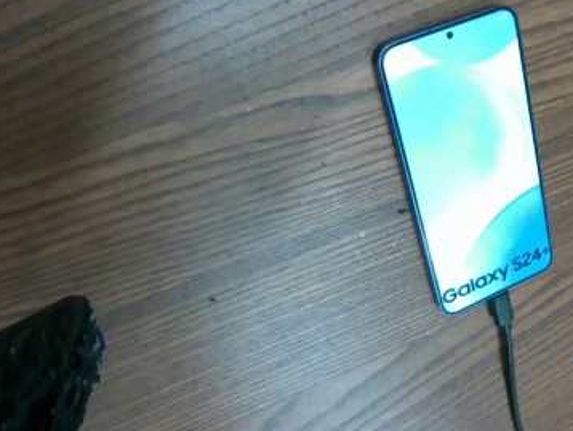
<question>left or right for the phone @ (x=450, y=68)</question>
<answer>right</answer>
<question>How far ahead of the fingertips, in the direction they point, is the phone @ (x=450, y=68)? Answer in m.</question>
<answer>0.169</answer>
